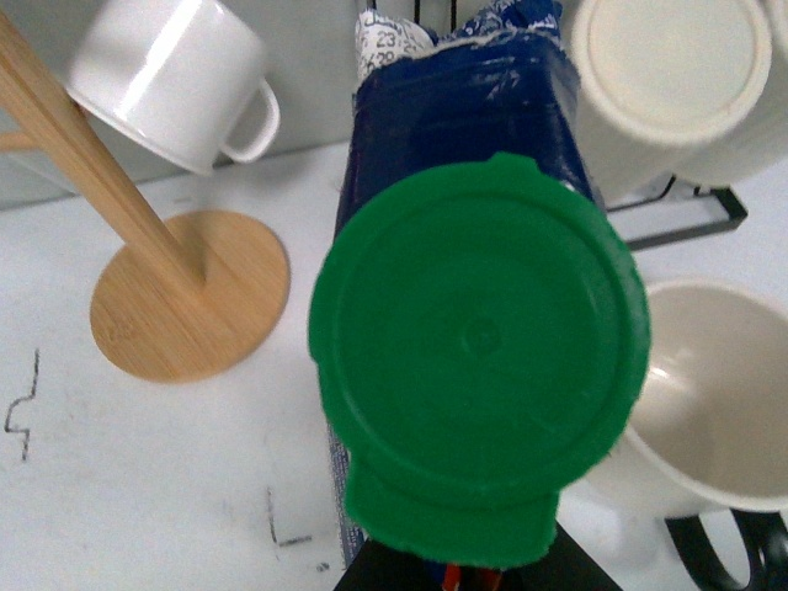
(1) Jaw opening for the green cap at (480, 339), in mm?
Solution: Close to 37mm.
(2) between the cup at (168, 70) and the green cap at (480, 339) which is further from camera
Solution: The cup is further away.
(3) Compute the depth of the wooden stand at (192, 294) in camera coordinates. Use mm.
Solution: The wooden stand at (192, 294) sits about 305mm away.
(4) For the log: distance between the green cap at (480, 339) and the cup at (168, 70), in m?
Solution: Close to 0.200m.
